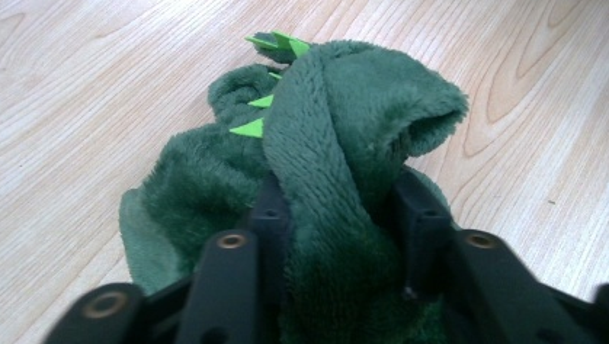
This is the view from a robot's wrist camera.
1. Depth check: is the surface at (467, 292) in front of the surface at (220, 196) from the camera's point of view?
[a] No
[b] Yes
b
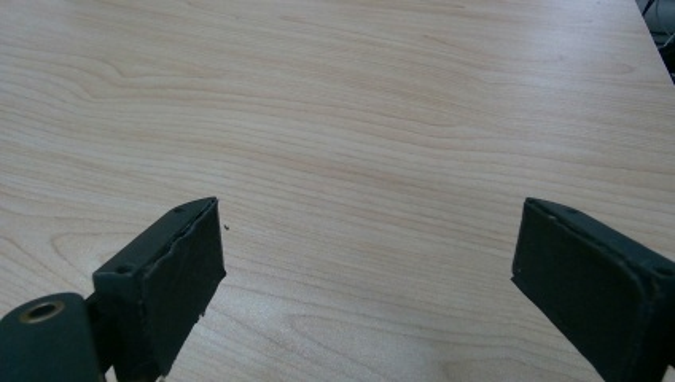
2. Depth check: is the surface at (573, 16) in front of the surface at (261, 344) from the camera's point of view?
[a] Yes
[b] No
b
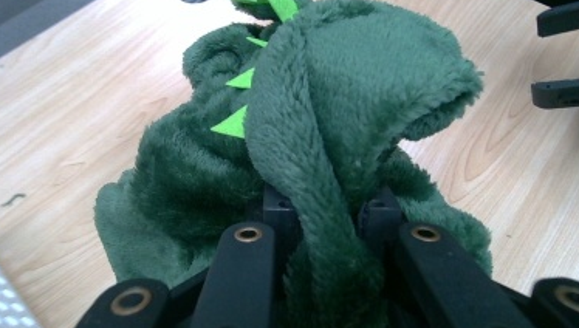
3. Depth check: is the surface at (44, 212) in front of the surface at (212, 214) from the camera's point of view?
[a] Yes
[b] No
b
